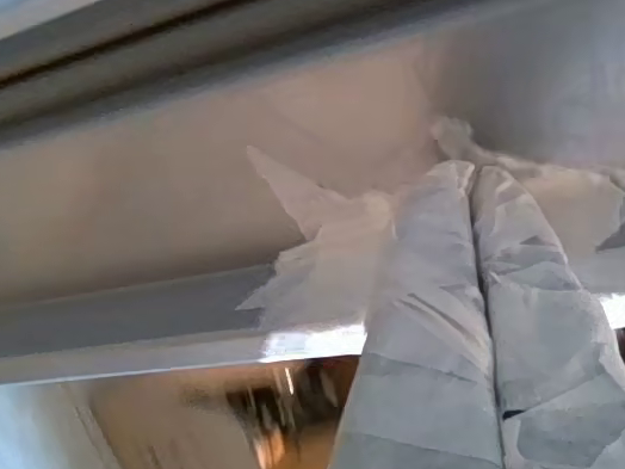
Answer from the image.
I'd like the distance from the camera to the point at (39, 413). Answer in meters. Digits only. 1.29
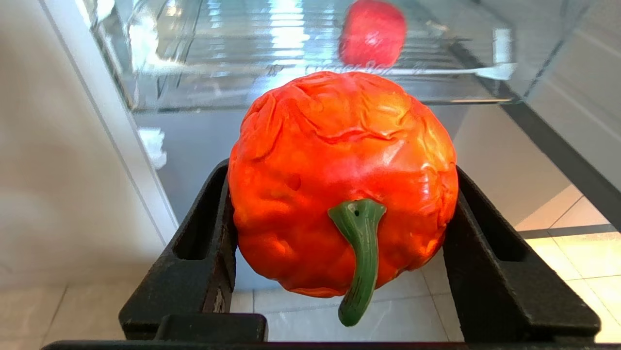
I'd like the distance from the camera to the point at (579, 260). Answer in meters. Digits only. 1.14
